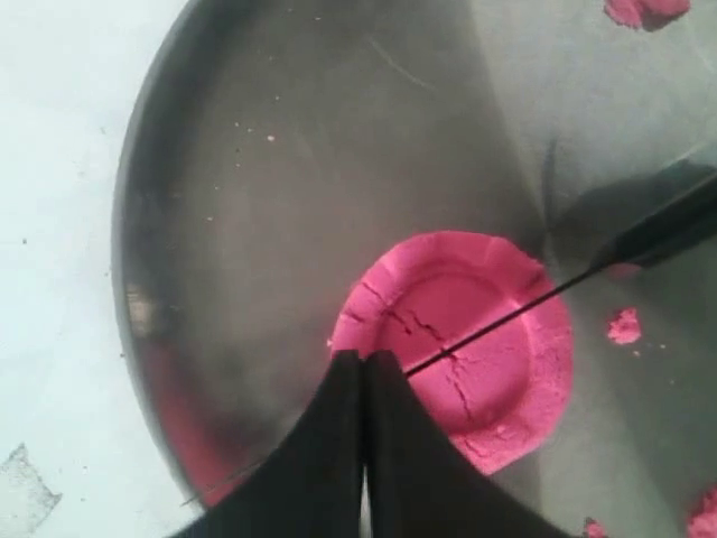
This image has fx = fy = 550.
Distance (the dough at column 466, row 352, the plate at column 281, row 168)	8.1 cm
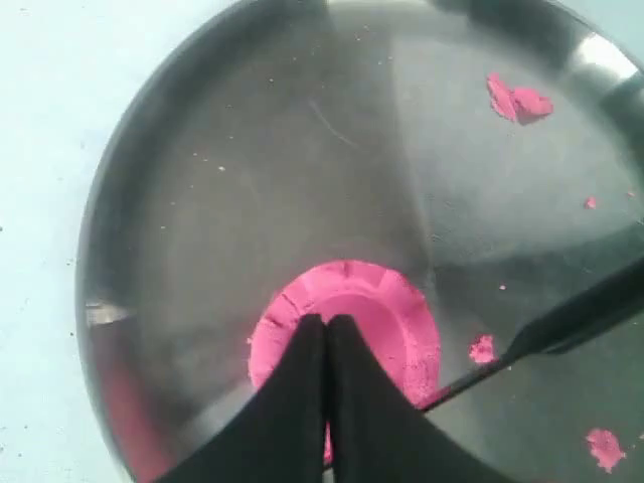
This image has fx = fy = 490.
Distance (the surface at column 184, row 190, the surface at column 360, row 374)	12.9 cm
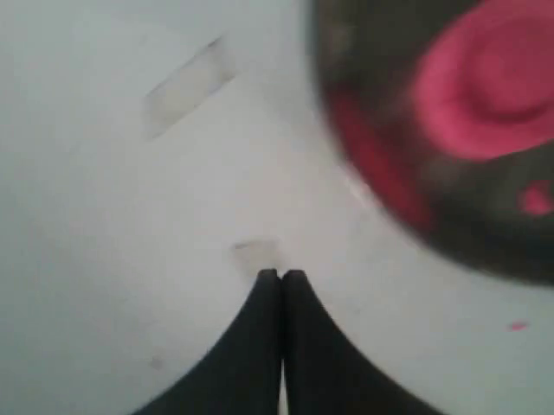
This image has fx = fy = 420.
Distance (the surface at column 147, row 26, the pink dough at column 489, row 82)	16.6 cm
